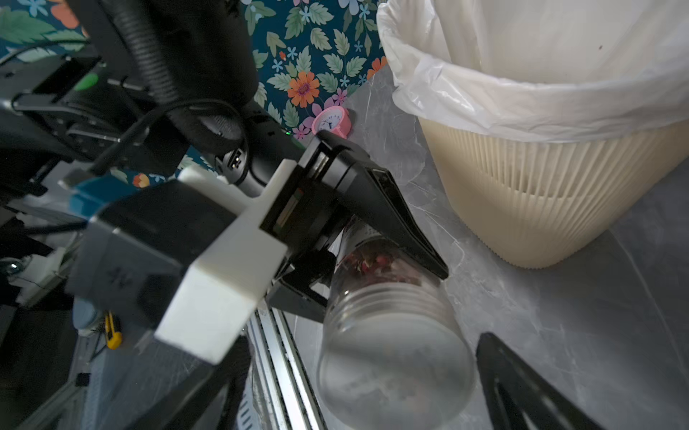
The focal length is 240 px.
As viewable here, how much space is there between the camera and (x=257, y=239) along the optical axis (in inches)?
3.39

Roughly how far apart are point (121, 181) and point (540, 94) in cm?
17.7

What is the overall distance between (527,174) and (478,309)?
23.3 centimetres

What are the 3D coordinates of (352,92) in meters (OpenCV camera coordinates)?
(-0.011, -0.372, 0.818)

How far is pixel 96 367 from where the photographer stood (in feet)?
2.063

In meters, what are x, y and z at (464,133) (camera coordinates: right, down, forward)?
(0.087, -0.057, 0.194)

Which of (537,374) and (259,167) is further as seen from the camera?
(259,167)

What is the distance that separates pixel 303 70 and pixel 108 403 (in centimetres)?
90.9

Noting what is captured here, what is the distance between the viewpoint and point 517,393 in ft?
0.226

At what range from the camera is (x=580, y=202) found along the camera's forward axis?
182 mm

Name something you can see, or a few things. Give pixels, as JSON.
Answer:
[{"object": "wider jar", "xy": [395, 334]}]

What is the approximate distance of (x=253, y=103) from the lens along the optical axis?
0.530ft

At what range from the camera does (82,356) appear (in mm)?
676

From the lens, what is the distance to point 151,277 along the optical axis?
0.206 feet

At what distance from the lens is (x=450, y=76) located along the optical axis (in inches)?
5.96

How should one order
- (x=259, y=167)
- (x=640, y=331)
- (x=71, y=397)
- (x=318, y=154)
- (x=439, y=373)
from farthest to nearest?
(x=71, y=397)
(x=640, y=331)
(x=259, y=167)
(x=318, y=154)
(x=439, y=373)

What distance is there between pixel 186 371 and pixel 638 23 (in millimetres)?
836

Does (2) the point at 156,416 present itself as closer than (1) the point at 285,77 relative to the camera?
Yes
